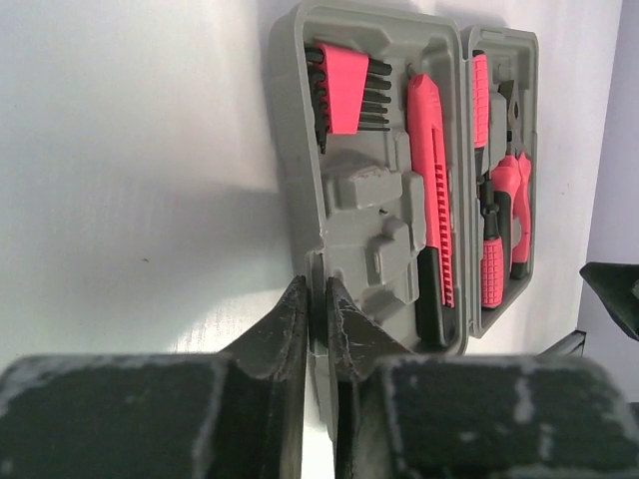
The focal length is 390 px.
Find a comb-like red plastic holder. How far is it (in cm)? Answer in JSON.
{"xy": [344, 67], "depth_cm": 15.9}
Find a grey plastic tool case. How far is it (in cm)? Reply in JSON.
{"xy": [355, 195], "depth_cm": 16.2}
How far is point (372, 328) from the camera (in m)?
0.095
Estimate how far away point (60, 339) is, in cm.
10.8
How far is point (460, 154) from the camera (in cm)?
22.0
